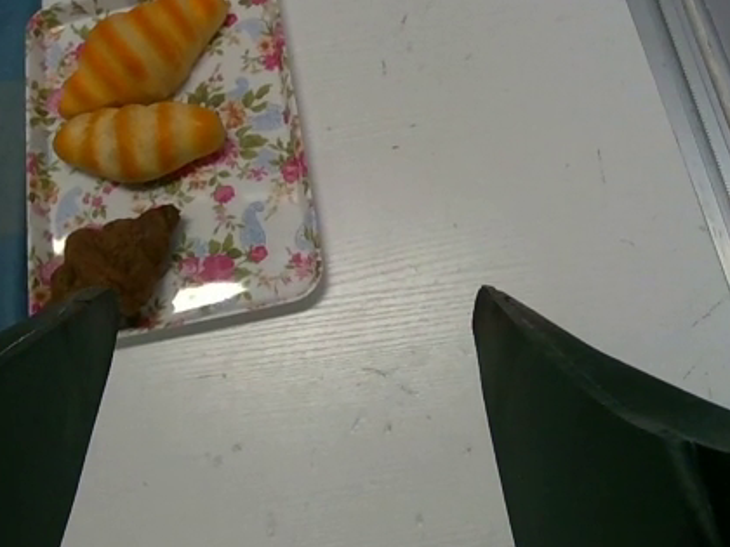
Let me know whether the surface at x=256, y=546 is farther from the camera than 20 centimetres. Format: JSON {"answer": true}
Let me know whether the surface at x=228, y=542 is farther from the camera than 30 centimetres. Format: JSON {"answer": true}
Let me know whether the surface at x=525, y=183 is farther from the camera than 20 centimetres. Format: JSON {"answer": true}
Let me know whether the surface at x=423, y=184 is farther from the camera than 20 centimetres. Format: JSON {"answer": true}
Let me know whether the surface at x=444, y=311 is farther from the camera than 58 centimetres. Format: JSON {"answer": false}
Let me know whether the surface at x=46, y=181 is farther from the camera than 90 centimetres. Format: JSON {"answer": false}
